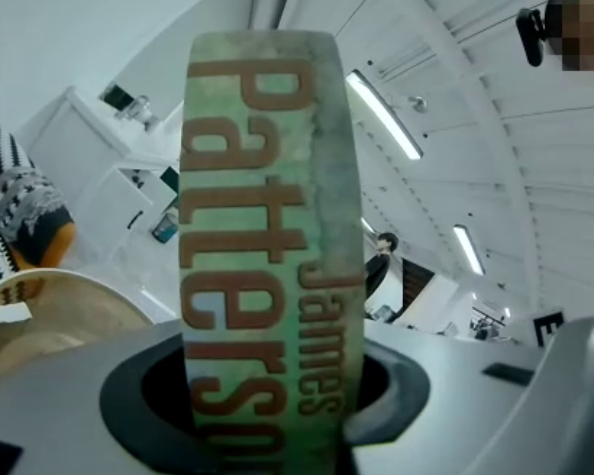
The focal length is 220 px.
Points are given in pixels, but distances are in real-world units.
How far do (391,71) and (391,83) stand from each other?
0.492ft

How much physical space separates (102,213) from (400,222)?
5.213m

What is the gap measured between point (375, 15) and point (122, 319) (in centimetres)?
261.2

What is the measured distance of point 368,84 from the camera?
5.879 feet

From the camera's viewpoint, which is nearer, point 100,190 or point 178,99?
point 100,190

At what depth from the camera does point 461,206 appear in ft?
9.171

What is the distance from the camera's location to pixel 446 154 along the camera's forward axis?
7.326 feet

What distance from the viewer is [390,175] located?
332.6 cm

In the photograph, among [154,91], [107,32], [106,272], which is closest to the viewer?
[107,32]

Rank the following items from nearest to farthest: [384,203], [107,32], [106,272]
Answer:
[107,32] < [106,272] < [384,203]

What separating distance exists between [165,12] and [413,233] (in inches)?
214.86

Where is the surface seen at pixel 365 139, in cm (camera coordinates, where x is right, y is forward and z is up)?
(105.7, 302.1, 141.8)

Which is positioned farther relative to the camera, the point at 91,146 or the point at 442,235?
the point at 442,235

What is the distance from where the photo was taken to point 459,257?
4.003 meters

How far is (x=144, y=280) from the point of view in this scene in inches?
53.87

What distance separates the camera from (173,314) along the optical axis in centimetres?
137.6

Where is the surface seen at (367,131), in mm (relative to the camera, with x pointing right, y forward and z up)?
(1078, 2967, 1534)

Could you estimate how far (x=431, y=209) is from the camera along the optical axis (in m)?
3.496

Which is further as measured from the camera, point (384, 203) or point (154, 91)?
point (384, 203)

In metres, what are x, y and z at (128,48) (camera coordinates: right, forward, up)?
(-0.890, 0.694, 1.018)

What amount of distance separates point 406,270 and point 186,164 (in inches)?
269.26

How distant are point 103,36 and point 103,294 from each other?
1166 mm

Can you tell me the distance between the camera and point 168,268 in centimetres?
177.0
